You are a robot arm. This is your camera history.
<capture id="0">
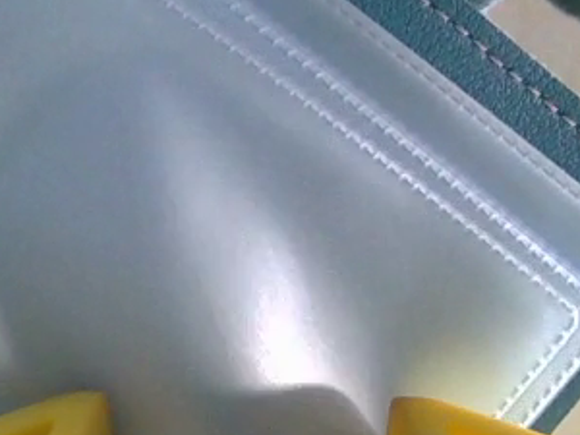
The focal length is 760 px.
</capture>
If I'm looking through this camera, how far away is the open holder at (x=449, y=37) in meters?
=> 0.09 m
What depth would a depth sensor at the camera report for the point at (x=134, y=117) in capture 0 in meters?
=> 0.09 m
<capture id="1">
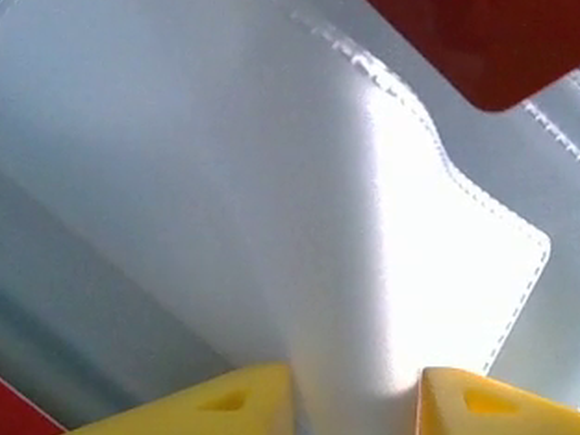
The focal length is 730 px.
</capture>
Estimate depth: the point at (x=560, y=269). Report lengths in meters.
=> 0.11 m
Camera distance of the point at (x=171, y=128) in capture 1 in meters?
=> 0.10 m
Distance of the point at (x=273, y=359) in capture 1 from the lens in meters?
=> 0.10 m
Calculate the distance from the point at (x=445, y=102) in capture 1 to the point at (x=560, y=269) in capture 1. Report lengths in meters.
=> 0.03 m
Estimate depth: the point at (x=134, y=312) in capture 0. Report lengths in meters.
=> 0.09 m
